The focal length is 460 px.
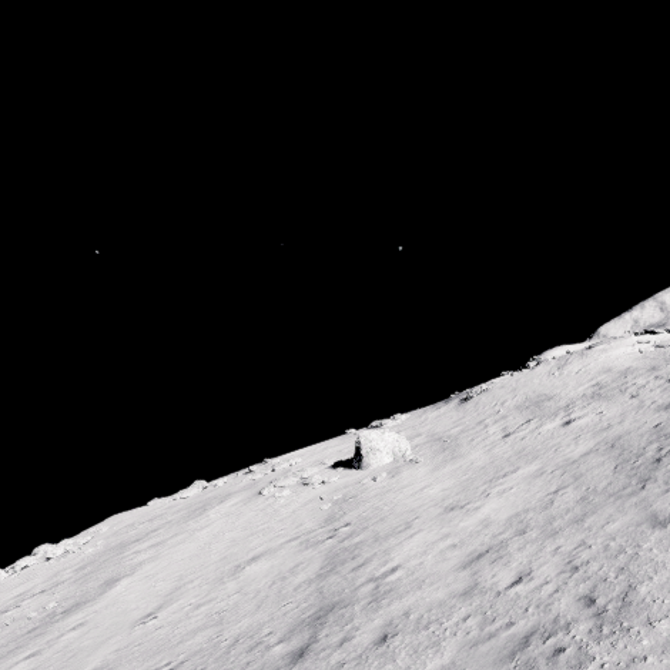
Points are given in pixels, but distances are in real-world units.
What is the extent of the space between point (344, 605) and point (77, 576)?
19480 mm

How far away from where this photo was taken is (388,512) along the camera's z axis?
17.9 m

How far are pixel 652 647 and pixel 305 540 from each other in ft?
45.4

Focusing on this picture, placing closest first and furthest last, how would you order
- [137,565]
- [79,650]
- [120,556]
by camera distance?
[79,650] < [137,565] < [120,556]

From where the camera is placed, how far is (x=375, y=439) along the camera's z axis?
26616 mm

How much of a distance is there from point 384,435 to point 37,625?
19.1 metres

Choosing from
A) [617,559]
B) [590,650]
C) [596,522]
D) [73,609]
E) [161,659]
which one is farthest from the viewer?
[73,609]

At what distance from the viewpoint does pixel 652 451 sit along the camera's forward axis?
531 inches

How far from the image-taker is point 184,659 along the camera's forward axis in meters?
11.9

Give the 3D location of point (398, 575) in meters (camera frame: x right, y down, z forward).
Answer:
(1.74, 6.67, 12.05)

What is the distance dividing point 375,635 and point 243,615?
5.81 metres

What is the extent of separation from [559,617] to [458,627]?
6.41 feet

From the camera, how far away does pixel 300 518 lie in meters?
21.2

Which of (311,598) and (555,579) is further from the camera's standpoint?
(311,598)

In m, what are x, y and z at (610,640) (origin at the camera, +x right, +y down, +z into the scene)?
(4.02, 4.50, 6.36)

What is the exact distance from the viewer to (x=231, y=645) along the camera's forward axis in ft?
38.5

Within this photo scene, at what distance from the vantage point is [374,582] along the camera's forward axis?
12192mm

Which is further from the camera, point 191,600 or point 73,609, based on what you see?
point 73,609

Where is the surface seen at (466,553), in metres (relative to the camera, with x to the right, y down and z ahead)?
(3.49, 5.88, 11.70)

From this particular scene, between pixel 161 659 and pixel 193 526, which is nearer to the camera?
pixel 161 659

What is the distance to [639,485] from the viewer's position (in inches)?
450

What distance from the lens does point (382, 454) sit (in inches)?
1038

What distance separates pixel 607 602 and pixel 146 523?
29.5 meters
